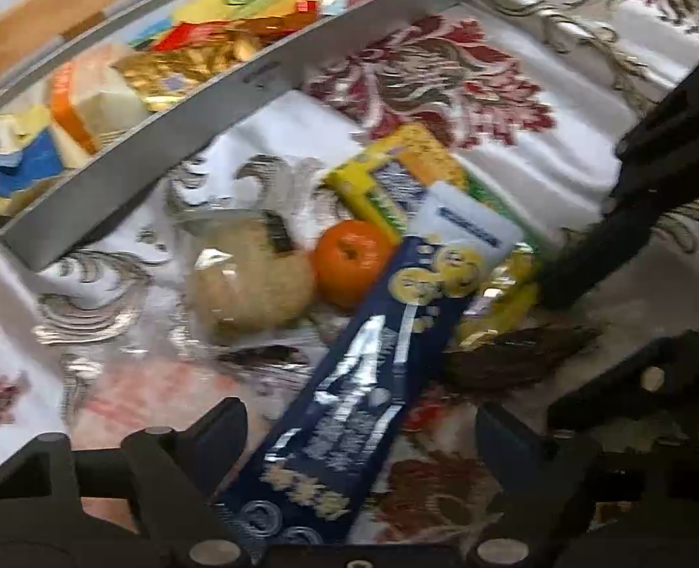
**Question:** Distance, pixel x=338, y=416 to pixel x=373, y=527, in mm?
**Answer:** About 38 millimeters

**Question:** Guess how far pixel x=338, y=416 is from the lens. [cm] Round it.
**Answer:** About 15 centimeters

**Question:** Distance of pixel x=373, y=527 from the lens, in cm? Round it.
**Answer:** About 14 centimeters

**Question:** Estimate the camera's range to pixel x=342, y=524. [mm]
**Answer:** About 137 millimeters

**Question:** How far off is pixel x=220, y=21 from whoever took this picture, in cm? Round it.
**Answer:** About 35 centimeters

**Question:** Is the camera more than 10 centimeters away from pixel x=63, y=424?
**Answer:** Yes

